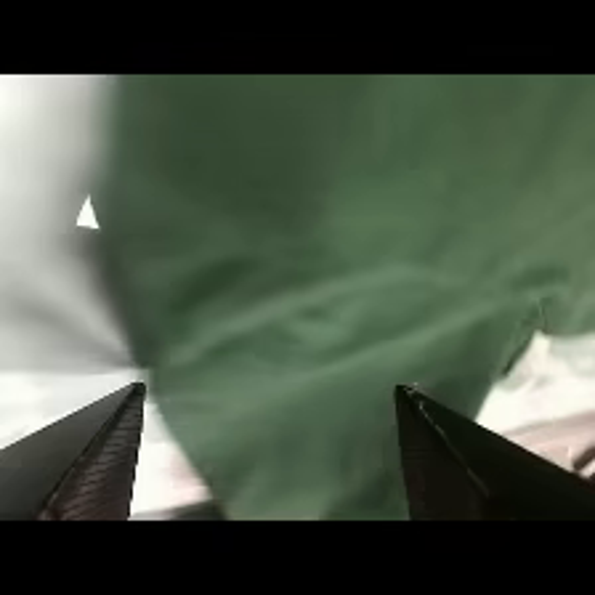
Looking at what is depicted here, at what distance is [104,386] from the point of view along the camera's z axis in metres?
0.237
